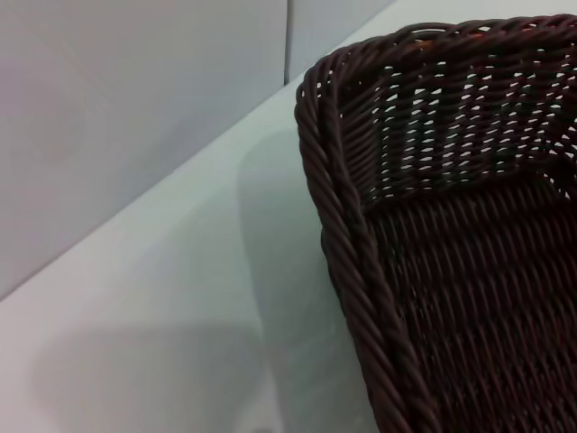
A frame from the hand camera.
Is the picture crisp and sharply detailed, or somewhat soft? The picture is somewhat soft, with smeared fine detail.
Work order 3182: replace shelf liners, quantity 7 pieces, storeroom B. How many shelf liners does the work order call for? 7 pieces
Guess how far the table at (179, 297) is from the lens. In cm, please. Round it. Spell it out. Thirty-two centimetres
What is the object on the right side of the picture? It is a dark brown woven basket.
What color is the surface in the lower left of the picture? White or pale grey
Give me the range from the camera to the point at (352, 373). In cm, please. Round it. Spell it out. Thirty-one centimetres
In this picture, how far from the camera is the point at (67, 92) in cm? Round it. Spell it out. Twenty-five centimetres
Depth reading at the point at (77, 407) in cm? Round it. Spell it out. Twenty-nine centimetres
